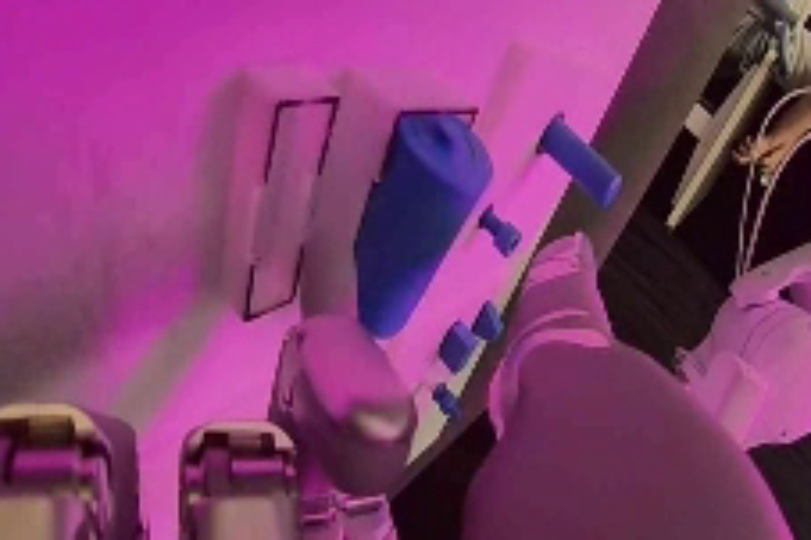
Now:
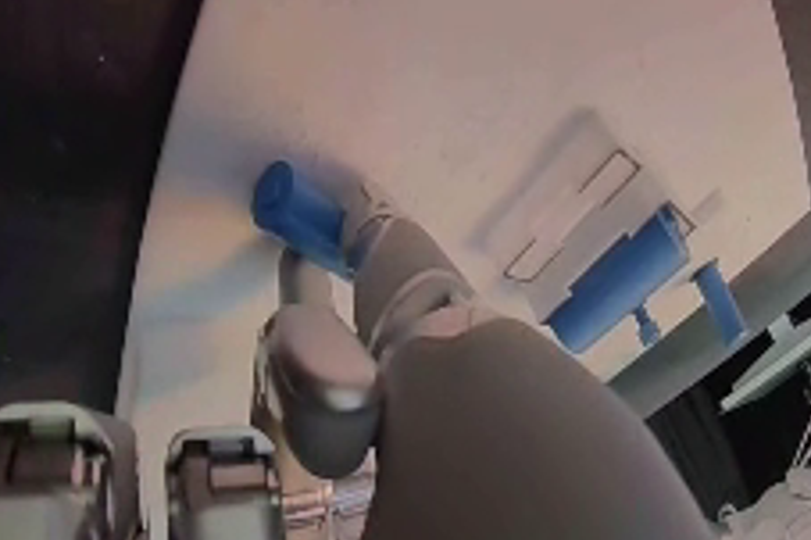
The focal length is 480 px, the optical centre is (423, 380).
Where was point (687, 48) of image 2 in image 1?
out of view
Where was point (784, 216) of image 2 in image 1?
[629, 26]
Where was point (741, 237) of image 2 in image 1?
[583, 73]
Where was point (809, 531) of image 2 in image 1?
[767, 342]
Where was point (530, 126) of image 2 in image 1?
[166, 166]
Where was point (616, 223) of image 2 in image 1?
[355, 183]
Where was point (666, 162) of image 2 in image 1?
[410, 63]
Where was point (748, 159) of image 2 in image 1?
out of view
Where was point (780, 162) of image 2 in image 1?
out of view
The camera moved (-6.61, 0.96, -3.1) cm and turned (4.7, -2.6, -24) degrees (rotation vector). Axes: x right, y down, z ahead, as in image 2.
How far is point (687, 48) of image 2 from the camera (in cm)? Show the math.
Match in image 1: out of view, so can't triangulate
Depth ≈ 12.7 cm
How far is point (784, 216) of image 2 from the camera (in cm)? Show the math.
Match in image 1: (629, 26)
Lens distortion: too large to triangulate
Depth ≈ 27.6 cm
